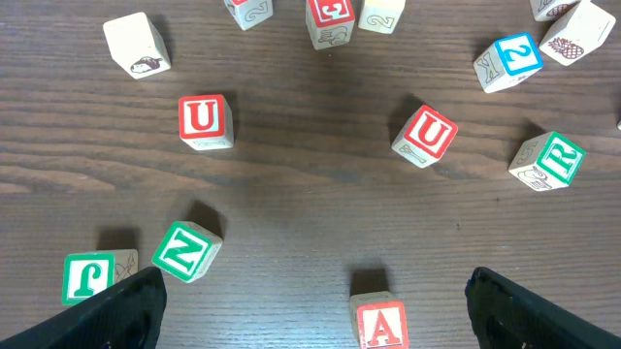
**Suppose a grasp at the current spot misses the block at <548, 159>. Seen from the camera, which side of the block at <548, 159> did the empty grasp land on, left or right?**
left

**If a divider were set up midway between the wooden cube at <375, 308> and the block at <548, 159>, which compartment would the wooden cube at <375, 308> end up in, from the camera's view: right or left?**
left

